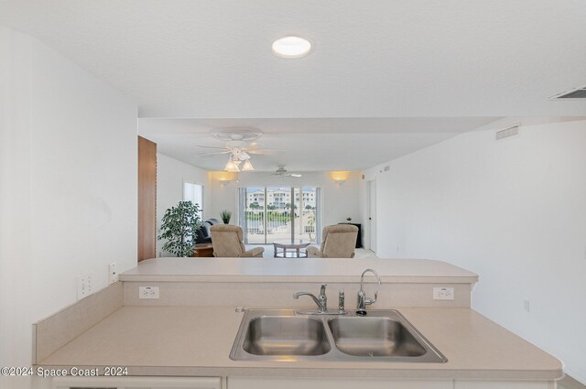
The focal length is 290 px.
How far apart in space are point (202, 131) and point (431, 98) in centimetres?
266

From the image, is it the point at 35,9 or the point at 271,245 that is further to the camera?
the point at 271,245

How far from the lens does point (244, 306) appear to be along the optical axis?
186 cm

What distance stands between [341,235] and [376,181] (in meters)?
3.52

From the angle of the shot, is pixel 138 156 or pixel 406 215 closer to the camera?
pixel 138 156

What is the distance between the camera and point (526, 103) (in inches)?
83.6

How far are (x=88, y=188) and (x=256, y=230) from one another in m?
8.44

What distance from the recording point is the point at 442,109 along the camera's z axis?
2.22 m

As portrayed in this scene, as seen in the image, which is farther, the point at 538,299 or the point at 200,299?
the point at 538,299

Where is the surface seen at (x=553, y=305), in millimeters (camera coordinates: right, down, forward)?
(2364, 1006, 2654)

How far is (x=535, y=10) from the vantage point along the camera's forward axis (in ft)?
3.48

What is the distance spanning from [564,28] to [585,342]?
8.60 ft

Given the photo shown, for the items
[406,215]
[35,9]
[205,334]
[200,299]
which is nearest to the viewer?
[35,9]

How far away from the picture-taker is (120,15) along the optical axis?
42.7 inches

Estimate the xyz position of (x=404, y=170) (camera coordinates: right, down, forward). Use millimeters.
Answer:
(2315, -495, 6086)

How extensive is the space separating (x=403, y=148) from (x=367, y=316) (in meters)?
4.18

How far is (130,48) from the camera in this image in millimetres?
1333

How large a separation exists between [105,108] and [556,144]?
3634mm

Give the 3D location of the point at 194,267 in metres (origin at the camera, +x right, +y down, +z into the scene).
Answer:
(-0.69, 0.51, 2.05)

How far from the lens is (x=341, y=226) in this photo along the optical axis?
4.92m

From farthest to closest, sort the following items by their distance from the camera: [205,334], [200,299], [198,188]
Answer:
[198,188]
[200,299]
[205,334]

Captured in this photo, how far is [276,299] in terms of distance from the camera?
186cm

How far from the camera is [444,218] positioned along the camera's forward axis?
4438 mm
